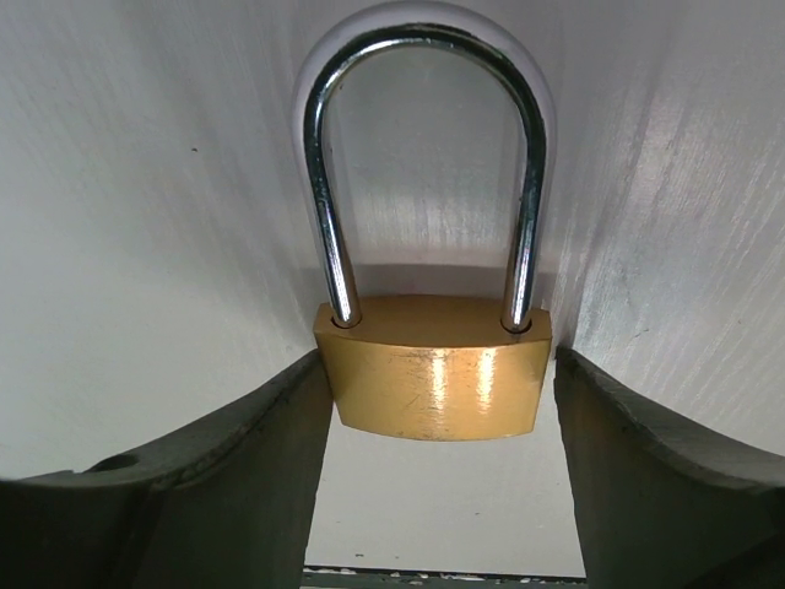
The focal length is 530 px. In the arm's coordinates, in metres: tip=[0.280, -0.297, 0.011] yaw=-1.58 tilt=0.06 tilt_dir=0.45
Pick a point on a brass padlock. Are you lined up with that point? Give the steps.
Brass padlock: pixel (432, 369)
Where the gripper would land: (443, 359)
Offset right in the picture ≈ -0.001 m
Offset up in the picture ≈ 0.019 m
Picture right, in the arm's axes = (cos(yaw), sin(yaw)) = (cos(-1.58), sin(-1.58)) = (-0.009, -1.000)
Picture up, in the arm's axes = (-sin(yaw), cos(yaw)) = (1.000, -0.009)
Move = offset right * picture right + offset up * picture up = -0.001 * (-0.009, -1.000) + 0.019 * (1.000, -0.009) = (0.019, 0.001) m
Target = tip + move = (0.280, -0.297) + (0.019, 0.001) = (0.299, -0.296) m
Distance to move = sqrt(0.019^2 + 0.001^2) = 0.019 m
Lined up (within 0.02 m)? 0.019 < 0.02, so yes
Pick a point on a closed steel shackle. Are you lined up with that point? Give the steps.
Closed steel shackle: pixel (423, 34)
Where the gripper would land: (443, 359)
Offset right in the picture ≈ -0.001 m
Offset up in the picture ≈ 0.090 m
Picture right, in the arm's axes = (cos(yaw), sin(yaw)) = (cos(-1.58), sin(-1.58)) = (-0.009, -1.000)
Picture up, in the arm's axes = (-sin(yaw), cos(yaw)) = (1.000, -0.009)
Move = offset right * picture right + offset up * picture up = -0.001 * (-0.009, -1.000) + 0.090 * (1.000, -0.009) = (0.090, 0.000) m
Target = tip + move = (0.280, -0.297) + (0.090, 0.000) = (0.370, -0.297) m
Distance to move = sqrt(0.090^2 + 0.000^2) = 0.090 m
Lined up (within 0.02 m)? 0.090 >= 0.02, so no
